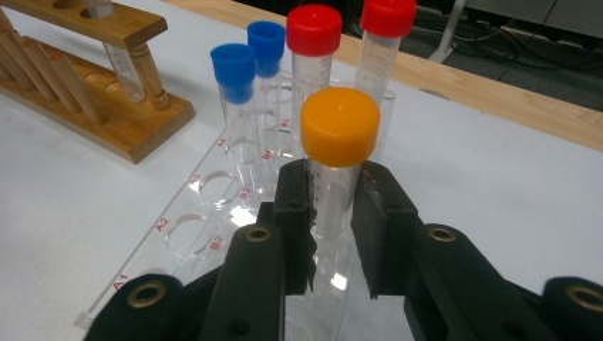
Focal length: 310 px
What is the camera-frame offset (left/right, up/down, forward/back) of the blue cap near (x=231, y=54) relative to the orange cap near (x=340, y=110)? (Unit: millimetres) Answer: Left 35 mm, up 30 mm, forward 48 mm
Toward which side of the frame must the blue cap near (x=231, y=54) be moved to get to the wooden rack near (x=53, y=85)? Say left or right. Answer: Left
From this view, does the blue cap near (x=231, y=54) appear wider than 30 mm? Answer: No
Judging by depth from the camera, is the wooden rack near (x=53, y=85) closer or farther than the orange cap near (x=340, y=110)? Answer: Farther
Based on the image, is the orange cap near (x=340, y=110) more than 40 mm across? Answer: No
